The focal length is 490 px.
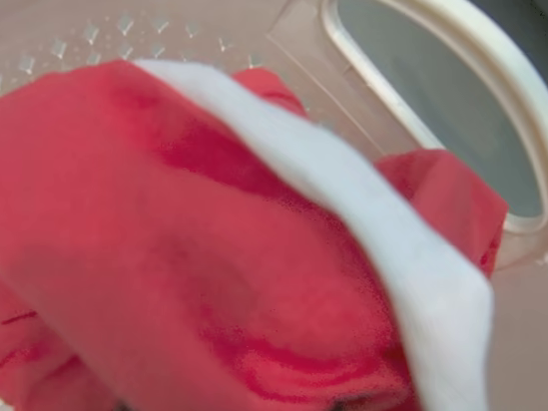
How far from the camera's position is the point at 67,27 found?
0.489 ft

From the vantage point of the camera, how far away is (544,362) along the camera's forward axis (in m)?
0.180

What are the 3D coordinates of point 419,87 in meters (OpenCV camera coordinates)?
(0.102, -0.083, 0.363)

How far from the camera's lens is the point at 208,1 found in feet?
0.554

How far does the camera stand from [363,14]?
360mm

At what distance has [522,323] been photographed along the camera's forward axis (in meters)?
0.186

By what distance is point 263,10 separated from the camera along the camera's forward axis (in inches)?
6.75

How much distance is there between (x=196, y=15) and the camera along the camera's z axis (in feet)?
0.570

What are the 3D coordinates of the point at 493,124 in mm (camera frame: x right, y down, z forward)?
(158, -58, 376)

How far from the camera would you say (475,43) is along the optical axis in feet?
0.468

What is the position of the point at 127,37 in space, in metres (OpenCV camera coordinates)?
(-0.051, -0.059, 0.170)

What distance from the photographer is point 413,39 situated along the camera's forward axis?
37.0 cm
